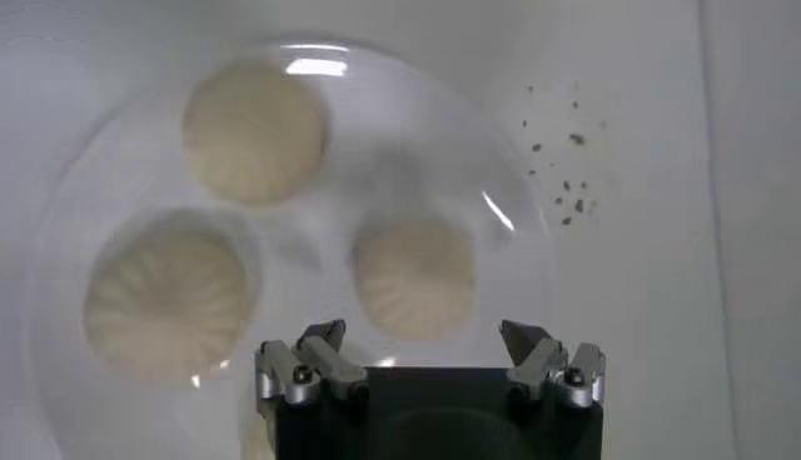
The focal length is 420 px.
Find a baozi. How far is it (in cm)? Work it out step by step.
Position in the image: (413, 278)
Endpoints: (414, 215), (414, 339)
Apparent span = 339 - 215 = 124 px
Physical span ≈ 8.6 cm
Distance from the camera = focal length × physical span / apparent span = 420 × 8.6 / 124 = 29.1 cm
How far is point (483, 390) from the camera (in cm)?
15.4
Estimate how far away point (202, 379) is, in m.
0.25
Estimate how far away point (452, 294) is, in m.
0.30
